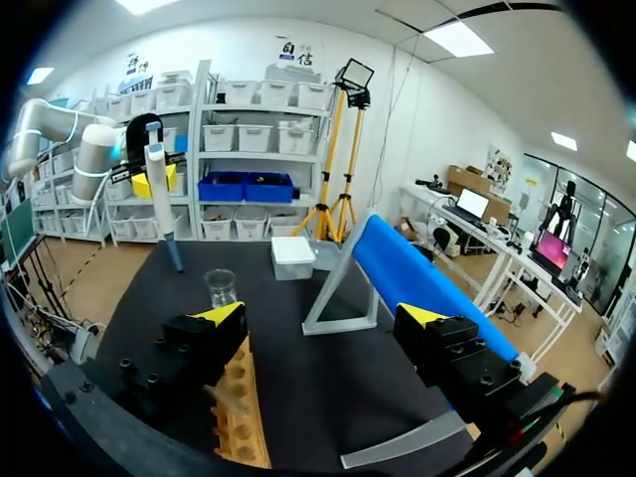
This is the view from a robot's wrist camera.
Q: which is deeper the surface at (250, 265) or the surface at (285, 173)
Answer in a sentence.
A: My answer is the surface at (285, 173).
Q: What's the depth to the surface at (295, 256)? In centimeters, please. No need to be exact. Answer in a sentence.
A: The surface at (295, 256) sits about 54cm away.
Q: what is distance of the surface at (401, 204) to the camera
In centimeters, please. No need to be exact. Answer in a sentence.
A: I'd say 272cm.
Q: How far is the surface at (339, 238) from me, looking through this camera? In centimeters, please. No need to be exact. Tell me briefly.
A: About 219cm.
